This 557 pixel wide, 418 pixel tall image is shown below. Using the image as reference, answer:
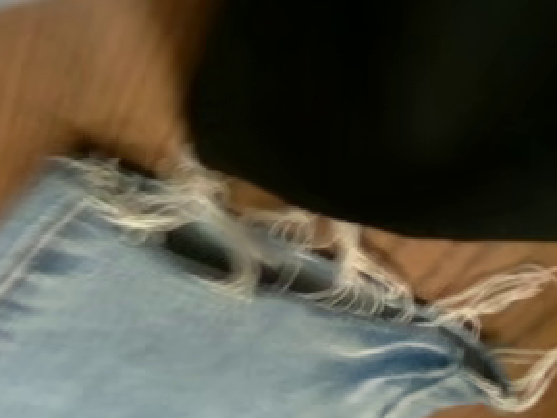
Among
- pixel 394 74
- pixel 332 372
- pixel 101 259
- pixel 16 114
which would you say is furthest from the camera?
pixel 332 372

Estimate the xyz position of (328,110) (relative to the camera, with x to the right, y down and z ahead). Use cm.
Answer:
(0.8, -1.6, 10.3)

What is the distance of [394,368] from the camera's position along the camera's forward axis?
17.3cm

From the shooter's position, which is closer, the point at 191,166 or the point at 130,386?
the point at 191,166

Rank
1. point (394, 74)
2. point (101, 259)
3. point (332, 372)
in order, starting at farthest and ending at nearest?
point (332, 372)
point (101, 259)
point (394, 74)

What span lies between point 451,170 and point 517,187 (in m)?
0.01

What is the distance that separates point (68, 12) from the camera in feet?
0.35

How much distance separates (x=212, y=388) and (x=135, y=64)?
10.8 centimetres

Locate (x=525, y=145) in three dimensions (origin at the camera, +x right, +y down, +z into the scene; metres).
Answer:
(0.039, -0.010, 0.096)

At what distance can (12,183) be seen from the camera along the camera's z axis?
134 millimetres

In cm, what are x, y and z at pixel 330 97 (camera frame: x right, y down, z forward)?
(0.9, -1.8, 10.1)

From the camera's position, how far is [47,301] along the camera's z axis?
0.16m

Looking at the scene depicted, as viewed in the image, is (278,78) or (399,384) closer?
(278,78)

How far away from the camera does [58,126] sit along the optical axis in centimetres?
12.3

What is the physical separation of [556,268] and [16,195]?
0.403ft

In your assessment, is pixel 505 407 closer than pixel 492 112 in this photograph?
No

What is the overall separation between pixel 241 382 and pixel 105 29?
111 millimetres

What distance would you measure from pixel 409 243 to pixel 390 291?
17 mm

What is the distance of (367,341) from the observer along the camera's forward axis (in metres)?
0.17

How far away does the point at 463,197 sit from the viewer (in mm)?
102

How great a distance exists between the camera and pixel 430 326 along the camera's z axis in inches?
6.30

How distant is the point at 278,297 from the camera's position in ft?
0.51

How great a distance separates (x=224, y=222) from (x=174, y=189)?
13 millimetres
